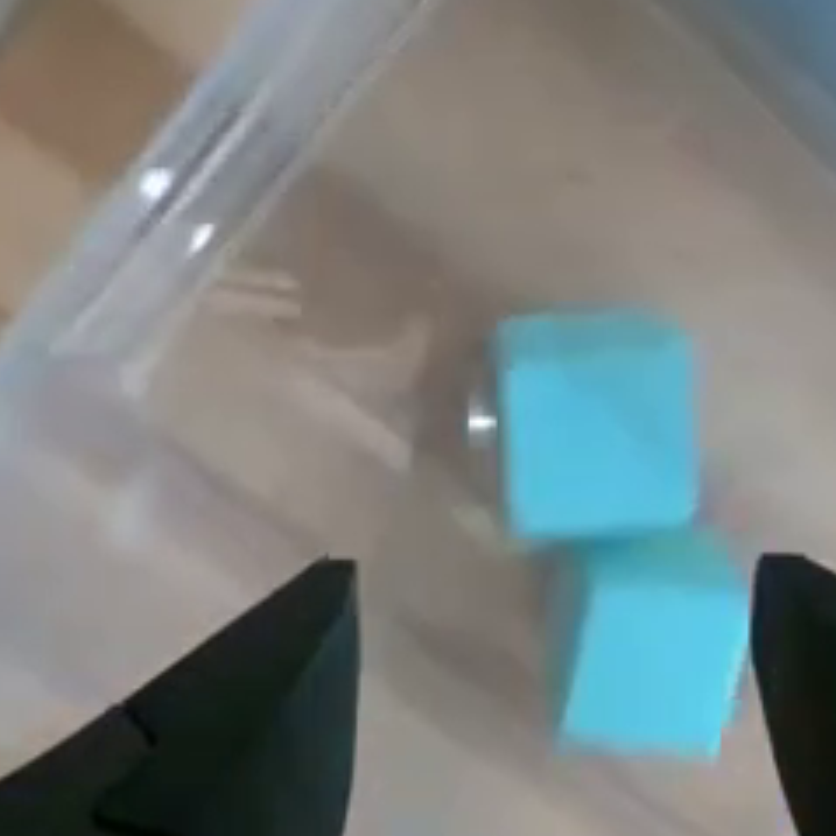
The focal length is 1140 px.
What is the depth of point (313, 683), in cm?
8.5
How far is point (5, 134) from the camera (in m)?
0.197
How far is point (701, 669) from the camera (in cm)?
18.9
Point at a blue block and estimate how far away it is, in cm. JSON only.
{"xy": [592, 369], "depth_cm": 17.6}
